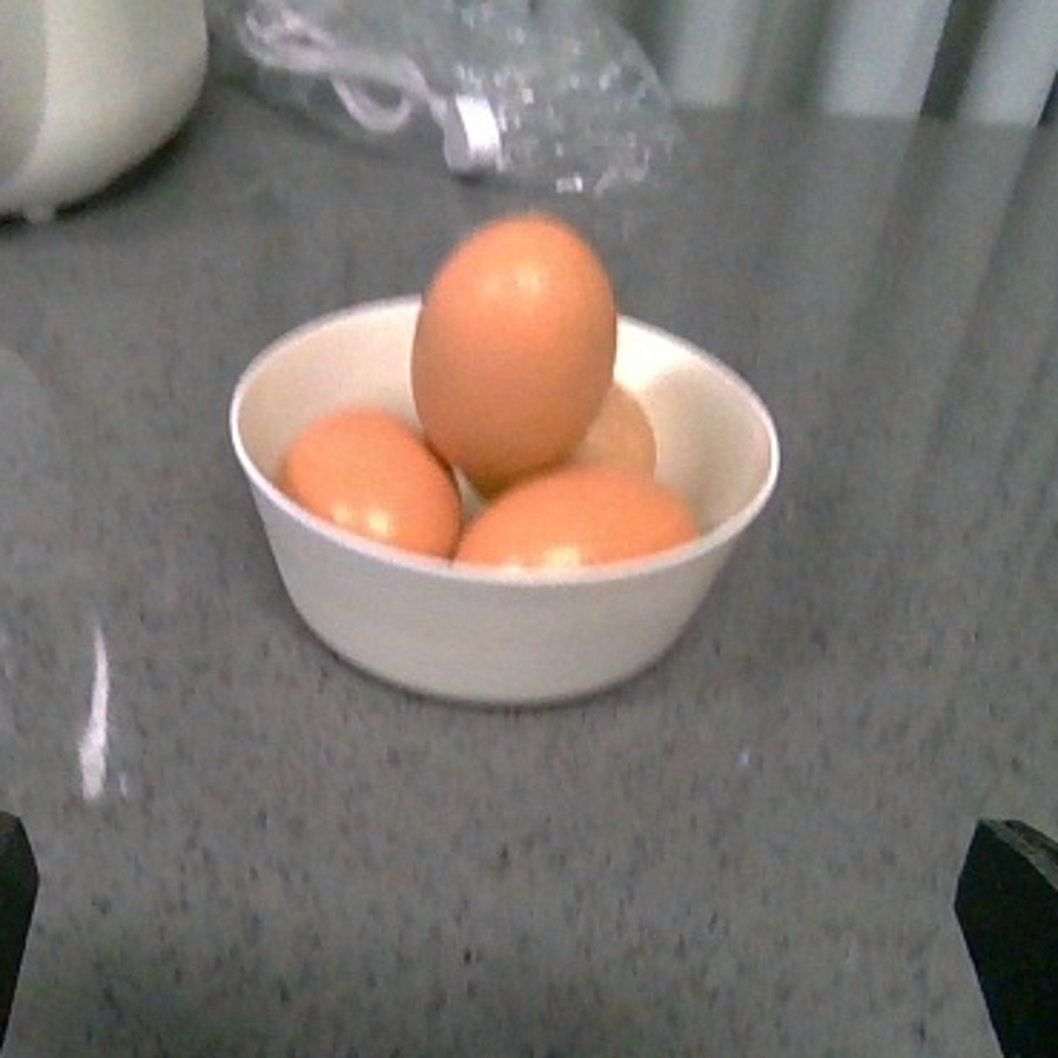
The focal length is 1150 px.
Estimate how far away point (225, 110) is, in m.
0.58
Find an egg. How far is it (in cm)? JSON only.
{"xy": [517, 308], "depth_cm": 22.6}
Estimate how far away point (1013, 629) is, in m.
0.27
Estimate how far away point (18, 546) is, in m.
0.29
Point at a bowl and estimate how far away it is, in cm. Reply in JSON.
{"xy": [468, 635], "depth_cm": 22.3}
